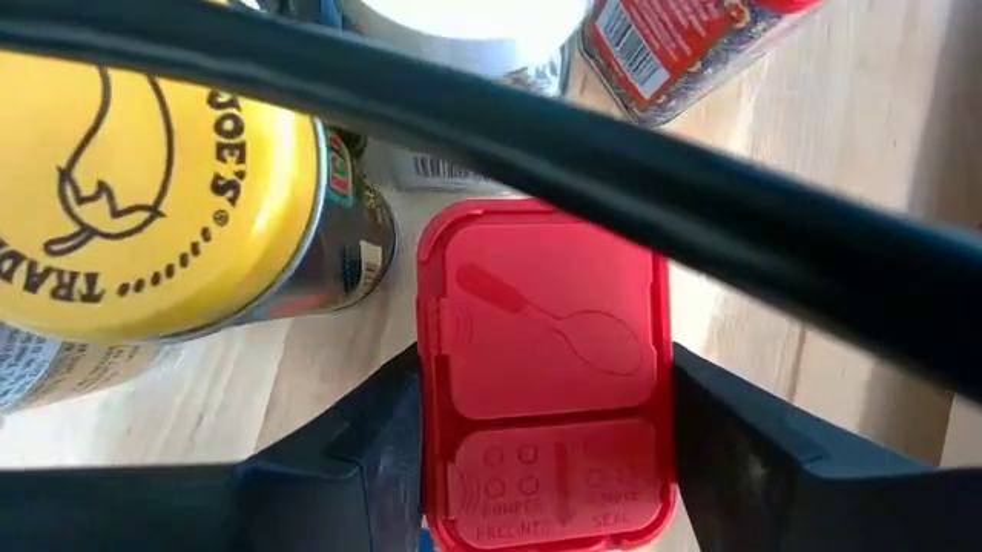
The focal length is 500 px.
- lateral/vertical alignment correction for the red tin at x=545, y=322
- left: 0.3 centimeters; up: 2.1 centimeters
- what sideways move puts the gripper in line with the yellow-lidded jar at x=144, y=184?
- left: 5.1 centimeters
